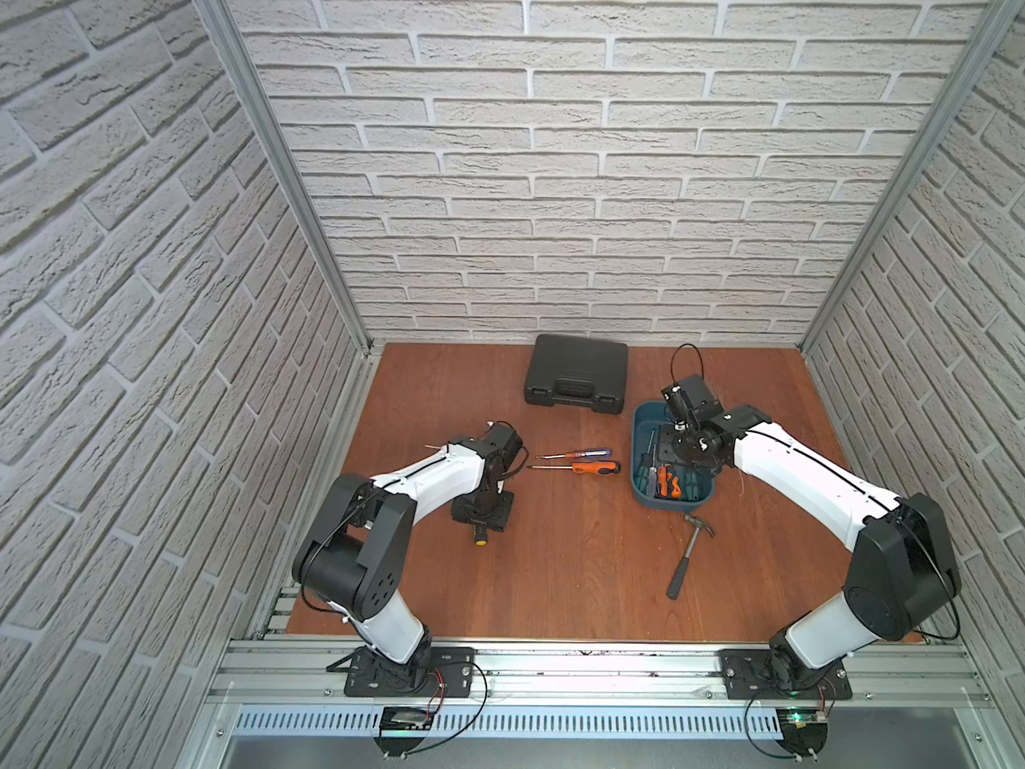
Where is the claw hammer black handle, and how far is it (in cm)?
(675, 587), 84.4 cm
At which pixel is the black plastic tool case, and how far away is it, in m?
(553, 358), 1.164 m
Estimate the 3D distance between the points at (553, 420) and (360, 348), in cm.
57.6
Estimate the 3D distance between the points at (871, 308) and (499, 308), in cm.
85.9
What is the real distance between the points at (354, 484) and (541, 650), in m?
0.485
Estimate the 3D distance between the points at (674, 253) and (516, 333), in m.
0.454
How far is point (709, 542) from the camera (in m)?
0.903
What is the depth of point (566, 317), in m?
1.208
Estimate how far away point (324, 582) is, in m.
0.467
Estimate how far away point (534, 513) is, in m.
0.936
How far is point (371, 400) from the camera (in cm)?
112.1
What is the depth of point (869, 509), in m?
0.473
